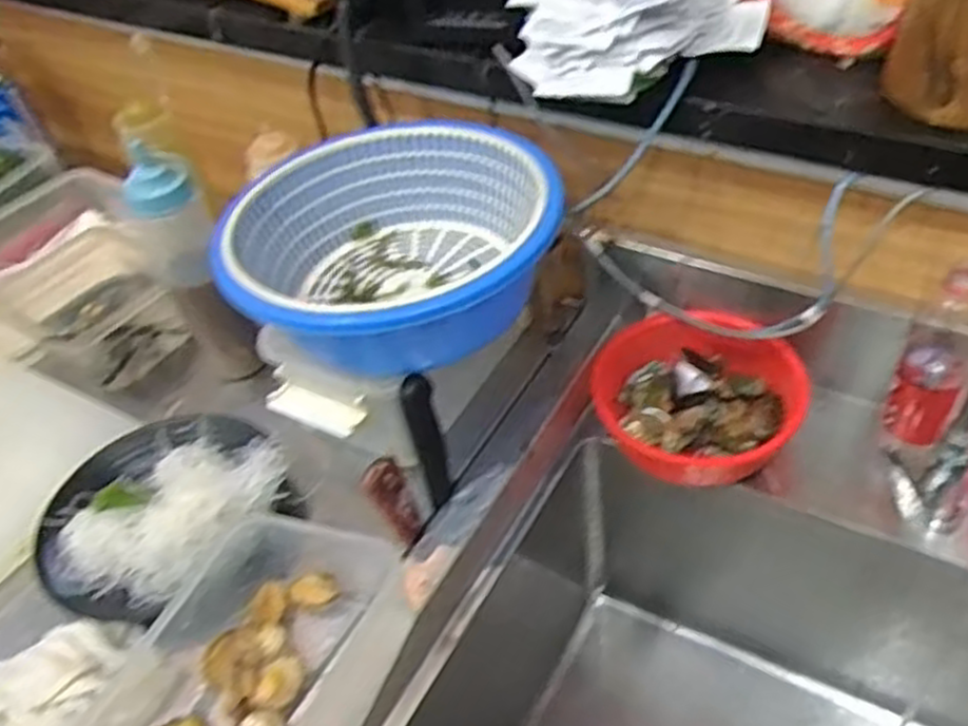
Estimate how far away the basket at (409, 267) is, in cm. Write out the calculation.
Edges: (211, 234), (560, 232)
Real size: about 31.1 cm
Size in pixels = sqrt((560 - 211)^2 + (234 - 232)^2) = 349 px
Focal length: about 820 px
Depth = focal length * real size / size in pixels = 820 * 31.1 / 349 = 73.1 cm
